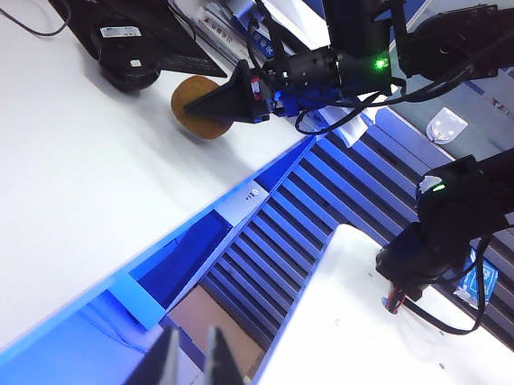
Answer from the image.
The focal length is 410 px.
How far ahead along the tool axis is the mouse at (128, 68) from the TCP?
Roughly 36.8 cm
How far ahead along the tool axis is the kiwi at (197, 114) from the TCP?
Roughly 32.4 cm
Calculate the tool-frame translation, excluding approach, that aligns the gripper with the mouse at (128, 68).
Left: 10.6 cm / down: 3.8 cm
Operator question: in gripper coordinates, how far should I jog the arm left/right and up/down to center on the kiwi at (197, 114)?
Left: 3.0 cm / down: 7.3 cm
